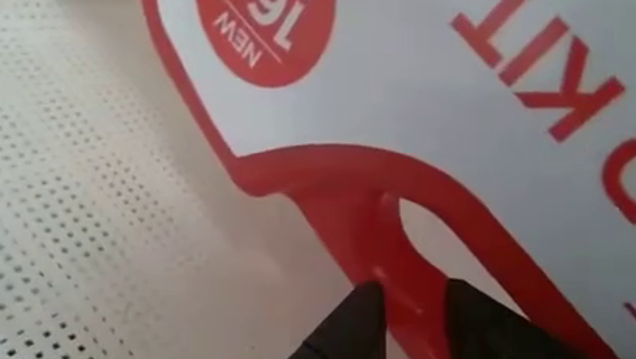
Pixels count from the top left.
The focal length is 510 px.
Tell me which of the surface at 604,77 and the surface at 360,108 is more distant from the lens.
It's the surface at 360,108.

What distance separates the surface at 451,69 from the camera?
That's 87 millimeters.

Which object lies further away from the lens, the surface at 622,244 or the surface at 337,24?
The surface at 337,24 lies farther out.

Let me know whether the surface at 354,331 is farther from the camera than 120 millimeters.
No

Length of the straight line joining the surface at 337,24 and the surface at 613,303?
Estimated: 71 millimeters.

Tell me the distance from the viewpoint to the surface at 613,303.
That's 80 millimeters.

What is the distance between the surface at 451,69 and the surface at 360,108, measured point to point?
Just about 20 millimeters.

